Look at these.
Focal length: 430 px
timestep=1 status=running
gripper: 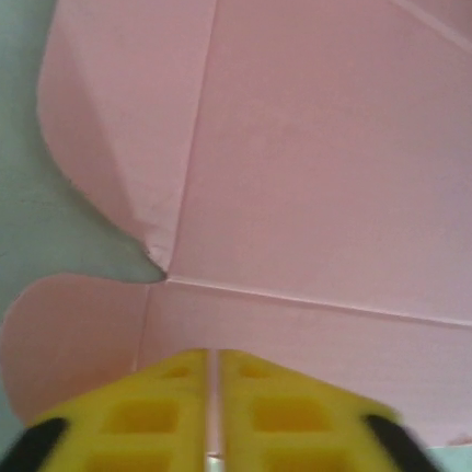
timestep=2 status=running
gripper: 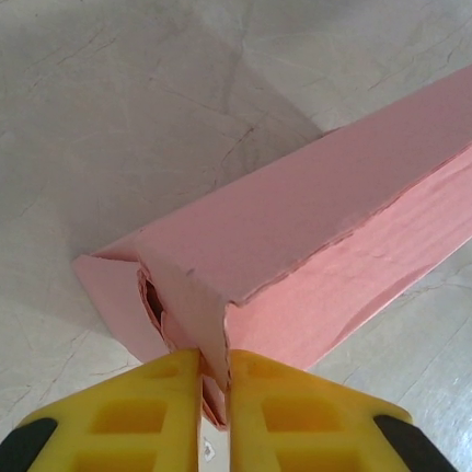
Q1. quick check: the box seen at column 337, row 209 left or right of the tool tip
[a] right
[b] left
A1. [a]

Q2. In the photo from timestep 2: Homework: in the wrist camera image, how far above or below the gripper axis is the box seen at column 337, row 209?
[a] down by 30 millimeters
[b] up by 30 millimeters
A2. [b]

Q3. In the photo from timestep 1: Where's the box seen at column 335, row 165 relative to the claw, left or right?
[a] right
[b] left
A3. [a]

